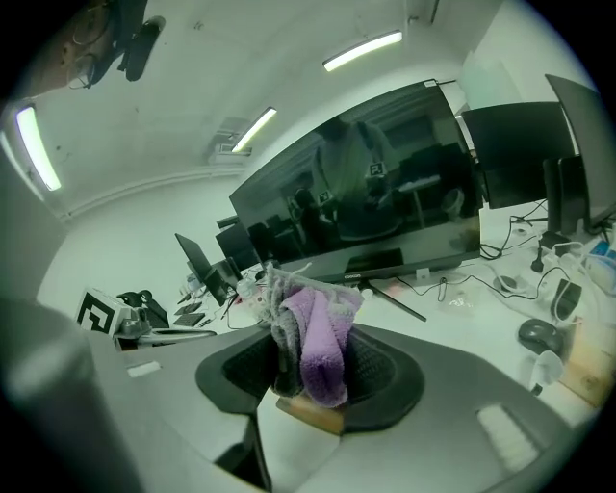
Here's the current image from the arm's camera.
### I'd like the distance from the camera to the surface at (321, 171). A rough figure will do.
The camera is 292 mm from the surface at (321, 171).

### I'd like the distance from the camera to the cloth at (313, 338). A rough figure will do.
The camera is 74 mm from the cloth at (313, 338).

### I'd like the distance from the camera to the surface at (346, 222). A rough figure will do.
The camera is 319 mm from the surface at (346, 222).

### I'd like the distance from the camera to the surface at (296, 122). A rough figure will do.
The camera is 2412 mm from the surface at (296, 122).

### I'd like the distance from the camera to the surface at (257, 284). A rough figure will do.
The camera is 893 mm from the surface at (257, 284).

